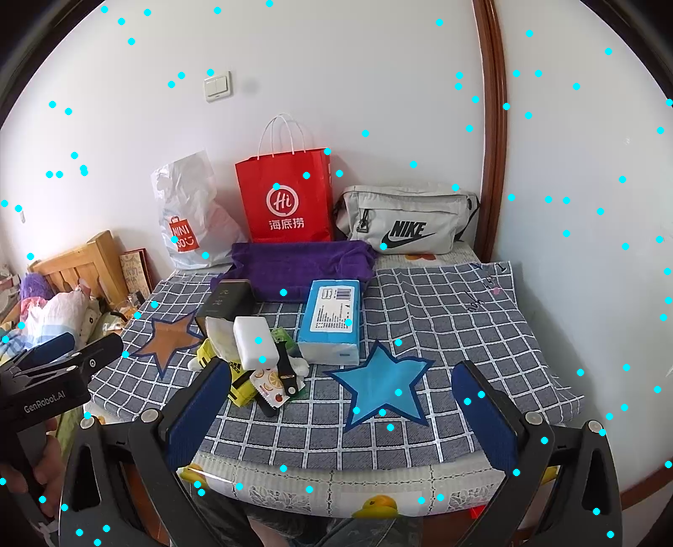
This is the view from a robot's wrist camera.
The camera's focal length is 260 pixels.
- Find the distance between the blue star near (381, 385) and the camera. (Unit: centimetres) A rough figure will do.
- Roughly 36 cm.
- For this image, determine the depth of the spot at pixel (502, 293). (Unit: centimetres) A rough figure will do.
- Close to 51 cm.
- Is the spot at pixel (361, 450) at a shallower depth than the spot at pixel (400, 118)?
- Yes.
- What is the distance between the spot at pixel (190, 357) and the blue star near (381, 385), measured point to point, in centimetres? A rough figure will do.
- ~35 cm
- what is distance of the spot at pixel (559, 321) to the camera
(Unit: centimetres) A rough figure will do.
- The camera is 44 cm from the spot at pixel (559, 321).
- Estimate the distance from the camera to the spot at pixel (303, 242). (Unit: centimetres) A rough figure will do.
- Roughly 69 cm from the viewpoint.
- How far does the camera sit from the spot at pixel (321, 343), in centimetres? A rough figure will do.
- Roughly 37 cm.
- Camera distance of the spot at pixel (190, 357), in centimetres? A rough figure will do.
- The spot at pixel (190, 357) sits about 42 cm away.
